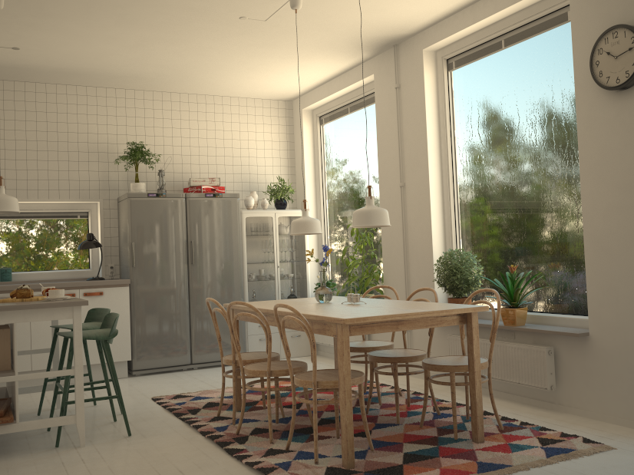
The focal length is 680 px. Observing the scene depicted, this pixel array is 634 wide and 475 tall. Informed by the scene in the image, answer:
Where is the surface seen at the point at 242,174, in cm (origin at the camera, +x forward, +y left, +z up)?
(761, 83, 70)

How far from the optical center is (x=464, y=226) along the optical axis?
18.0 ft

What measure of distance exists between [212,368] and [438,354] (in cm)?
240

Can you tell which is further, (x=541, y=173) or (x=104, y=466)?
(x=541, y=173)

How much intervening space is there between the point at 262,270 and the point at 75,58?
2.75m

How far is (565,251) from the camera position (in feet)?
15.0

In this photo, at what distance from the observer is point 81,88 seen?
22.5 feet

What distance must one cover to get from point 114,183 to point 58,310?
3174 mm

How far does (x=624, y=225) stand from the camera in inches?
155

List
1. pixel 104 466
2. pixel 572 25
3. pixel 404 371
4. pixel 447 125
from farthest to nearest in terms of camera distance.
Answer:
pixel 404 371
pixel 447 125
pixel 572 25
pixel 104 466

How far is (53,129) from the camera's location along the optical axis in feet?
22.1

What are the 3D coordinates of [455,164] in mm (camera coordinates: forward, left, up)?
(5573, -1136, 598)

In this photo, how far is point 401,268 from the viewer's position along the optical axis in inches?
237

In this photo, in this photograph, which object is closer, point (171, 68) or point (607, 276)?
point (607, 276)

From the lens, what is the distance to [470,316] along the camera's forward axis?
375cm

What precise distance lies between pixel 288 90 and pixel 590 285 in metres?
4.25

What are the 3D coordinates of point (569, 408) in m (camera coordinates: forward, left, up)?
(4.33, -1.61, -1.09)

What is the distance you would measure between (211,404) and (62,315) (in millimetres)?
1440

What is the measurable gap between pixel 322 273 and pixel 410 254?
1.57 meters

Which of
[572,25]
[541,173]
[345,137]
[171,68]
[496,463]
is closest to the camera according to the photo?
[496,463]

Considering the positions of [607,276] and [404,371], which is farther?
[404,371]

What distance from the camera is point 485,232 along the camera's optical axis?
17.3ft

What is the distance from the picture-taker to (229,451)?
375cm
